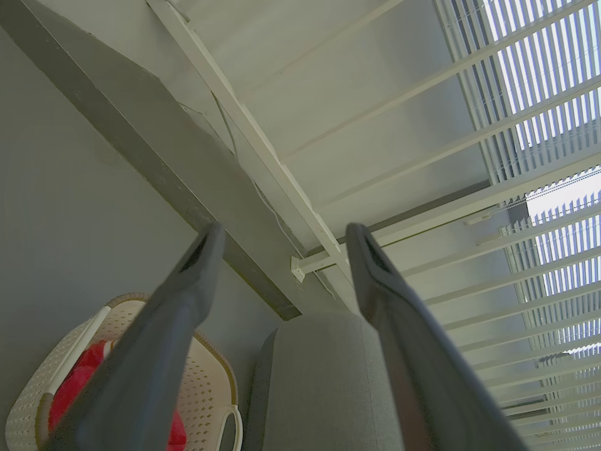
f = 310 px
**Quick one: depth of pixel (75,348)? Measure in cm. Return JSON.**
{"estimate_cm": 31.9}

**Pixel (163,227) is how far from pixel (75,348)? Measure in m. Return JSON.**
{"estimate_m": 0.415}

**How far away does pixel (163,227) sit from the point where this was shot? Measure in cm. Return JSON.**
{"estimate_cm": 70.4}

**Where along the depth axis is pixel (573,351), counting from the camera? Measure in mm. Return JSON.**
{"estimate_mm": 1285}

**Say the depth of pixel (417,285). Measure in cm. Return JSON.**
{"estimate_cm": 119.0}

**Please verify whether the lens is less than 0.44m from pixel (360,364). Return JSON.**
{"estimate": false}

